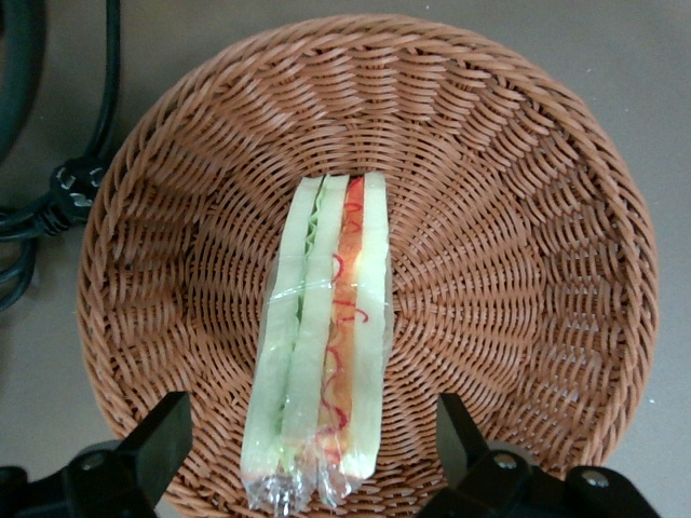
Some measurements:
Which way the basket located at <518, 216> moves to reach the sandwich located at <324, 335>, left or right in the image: left.
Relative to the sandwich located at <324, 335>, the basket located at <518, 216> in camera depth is farther.
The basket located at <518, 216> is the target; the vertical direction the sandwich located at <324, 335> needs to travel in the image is up.
